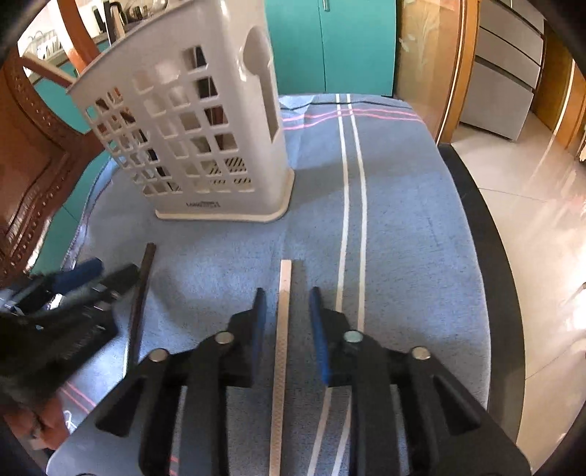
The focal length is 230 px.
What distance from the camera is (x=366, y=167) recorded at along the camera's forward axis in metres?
0.178

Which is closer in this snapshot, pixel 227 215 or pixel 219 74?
pixel 219 74

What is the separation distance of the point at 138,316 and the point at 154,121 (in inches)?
5.68

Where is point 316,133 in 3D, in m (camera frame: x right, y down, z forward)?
(0.027, -0.109, 0.216)

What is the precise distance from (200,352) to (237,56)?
0.124 m

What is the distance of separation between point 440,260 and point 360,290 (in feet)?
0.190

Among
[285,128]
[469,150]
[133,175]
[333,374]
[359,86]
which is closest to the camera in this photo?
[333,374]

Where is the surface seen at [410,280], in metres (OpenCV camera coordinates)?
(0.075, 0.026, 0.125)

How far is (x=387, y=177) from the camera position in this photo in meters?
0.169

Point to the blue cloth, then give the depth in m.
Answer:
(410, 256), 0.133 m

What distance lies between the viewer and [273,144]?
14.2cm

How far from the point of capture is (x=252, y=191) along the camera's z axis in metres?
0.151

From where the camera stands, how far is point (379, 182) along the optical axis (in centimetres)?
16.8

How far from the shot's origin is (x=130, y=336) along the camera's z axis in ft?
0.440

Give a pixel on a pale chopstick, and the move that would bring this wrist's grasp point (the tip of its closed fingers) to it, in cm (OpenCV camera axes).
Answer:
(283, 347), offset (-0.5, 2.7, -0.8)

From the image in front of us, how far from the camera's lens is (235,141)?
0.121m

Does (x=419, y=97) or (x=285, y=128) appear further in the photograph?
(x=419, y=97)

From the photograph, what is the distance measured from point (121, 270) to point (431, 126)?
1.043m

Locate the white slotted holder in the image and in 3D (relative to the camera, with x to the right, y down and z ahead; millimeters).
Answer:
[190, 147], at (-62, -57, 123)

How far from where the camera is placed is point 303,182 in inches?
7.44
